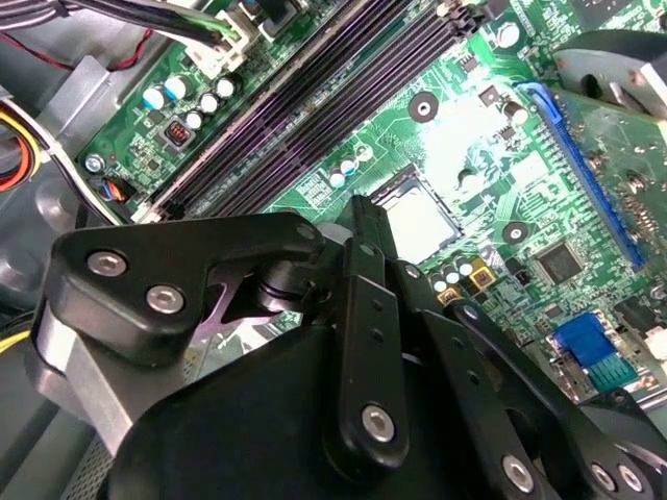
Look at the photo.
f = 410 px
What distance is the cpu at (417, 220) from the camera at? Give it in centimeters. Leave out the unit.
18.4
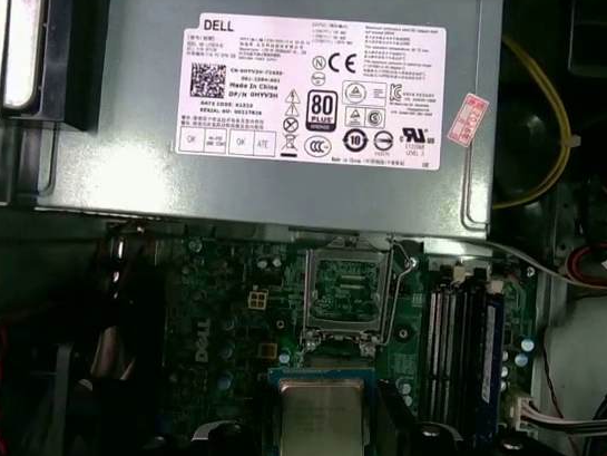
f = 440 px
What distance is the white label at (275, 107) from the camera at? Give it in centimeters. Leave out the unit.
12.9
